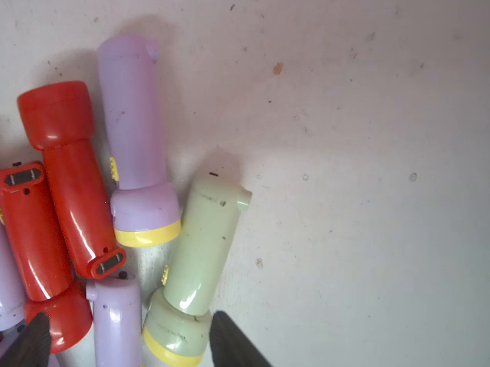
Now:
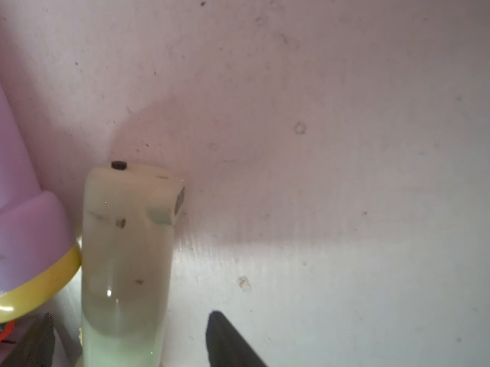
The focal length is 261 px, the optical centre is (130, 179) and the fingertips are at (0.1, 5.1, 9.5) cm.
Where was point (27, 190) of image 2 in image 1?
[165, 178]
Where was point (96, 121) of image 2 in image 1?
[197, 147]
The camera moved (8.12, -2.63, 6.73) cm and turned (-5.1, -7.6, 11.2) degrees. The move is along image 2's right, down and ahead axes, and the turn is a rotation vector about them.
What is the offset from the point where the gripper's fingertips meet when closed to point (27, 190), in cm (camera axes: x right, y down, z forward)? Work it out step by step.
Match in image 1: (165, 178)
Lens distortion: small
Corrected for the turn = (165, 178) rotated by (5.1, 7.6, -11.2) degrees = (198, 144)
Parallax in x = 198 - 27 = 171 px
Pixels from centre = 198 - 130 = 68 px
Depth = (focal length · move right - pixels from centre · move ahead) / parallax = (261 · 8.12 - 68 · 6.73) / 171 = (2119.32 - 457.64) / 171 = 1661.68 / 171 = 9.7 cm
Right of the camera = (x - centre x) · depth / focal length = (27 - 130) · 9.7 / 261 = -3.8 cm
Down from the camera = (y - centre y) · depth / focal length = (190 - 179) · 9.7 / 261 = 0.4 cm
From the fingertips = (right, down, depth) - fingertips = (-3.8, 0.4, 9.7) - (0.1, 5.1, 9.5) = (-3.9, -4.7, 0.2) cm
Is that point where the fingertips would close? no
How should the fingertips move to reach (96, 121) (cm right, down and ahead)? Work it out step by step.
Match in image 1: (197, 147)
Lens distortion: small
Corrected for the turn = (197, 147) rotated by (5.1, 7.6, -11.2) degrees = (226, 105)
Parallax in x = 226 - 96 = 130 px
Pixels from centre = 226 - 130 = 96 px
Depth = (focal length · move right - pixels from centre · move ahead) / parallax = (261 · 8.12 - 96 · 6.73) / 130 = (2119.32 - 646.08) / 130 = 1473.24 / 130 = 11.3 cm
Right of the camera ≈ -1.5 cm
Down from the camera ≈ -2.3 cm
From the fingertips = (right, down, depth) - fingertips = (-1.5, -2.3, 11.3) - (0.1, 5.1, 9.5) = (-1.6, -7.4, 1.8) cm
Is that point where the fingertips would close? no
